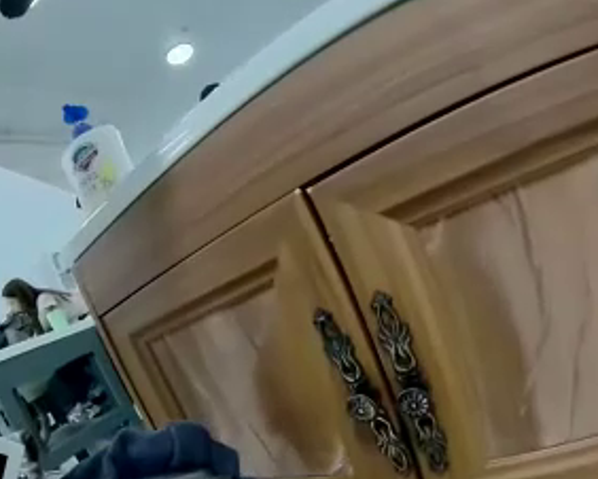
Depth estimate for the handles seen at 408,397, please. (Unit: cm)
It's 19.8 centimeters away.
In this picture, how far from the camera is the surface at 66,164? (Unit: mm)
Roughly 380 millimeters.
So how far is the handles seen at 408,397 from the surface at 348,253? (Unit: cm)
Approximately 10.5 centimeters.
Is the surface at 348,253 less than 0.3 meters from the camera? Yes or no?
Yes.
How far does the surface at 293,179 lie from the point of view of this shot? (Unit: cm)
About 22.2 centimeters.
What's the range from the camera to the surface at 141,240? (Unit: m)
Depth: 0.277 meters.
